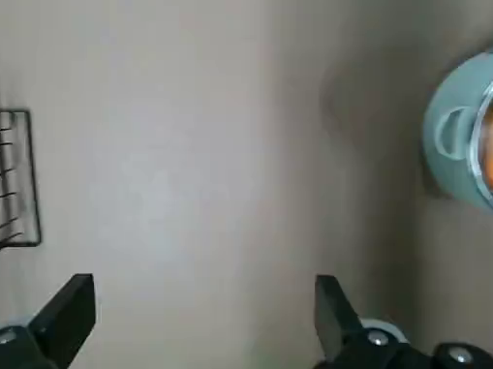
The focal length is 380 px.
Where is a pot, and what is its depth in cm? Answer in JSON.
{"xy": [458, 149], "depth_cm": 49.1}
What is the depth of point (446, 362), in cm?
8.7
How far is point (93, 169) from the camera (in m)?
0.621
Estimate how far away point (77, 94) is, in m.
0.600
